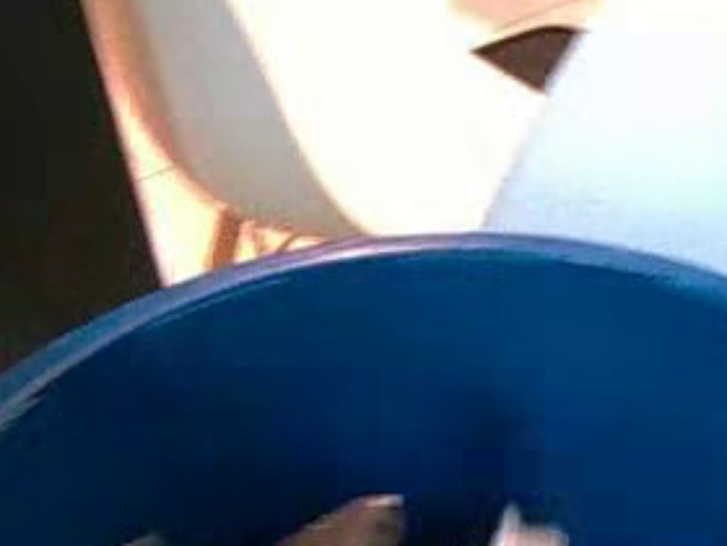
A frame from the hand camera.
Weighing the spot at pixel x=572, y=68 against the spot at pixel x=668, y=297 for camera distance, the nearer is the spot at pixel x=668, y=297.
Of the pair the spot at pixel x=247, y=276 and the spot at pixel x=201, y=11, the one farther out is the spot at pixel x=201, y=11.
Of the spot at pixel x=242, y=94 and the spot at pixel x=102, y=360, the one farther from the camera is the spot at pixel x=242, y=94.
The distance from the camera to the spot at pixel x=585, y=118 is 42.1 centimetres.
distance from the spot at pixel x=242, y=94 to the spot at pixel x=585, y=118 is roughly 41.8 centimetres
